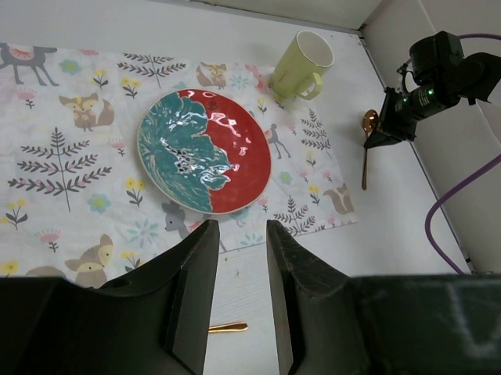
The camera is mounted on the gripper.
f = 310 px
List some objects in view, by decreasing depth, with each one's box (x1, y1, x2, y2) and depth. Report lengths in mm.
1. light green mug: [272, 30, 334, 100]; 546 mm
2. red and teal plate: [138, 89, 271, 214]; 483 mm
3. animal print placemat: [0, 44, 356, 288]; 382 mm

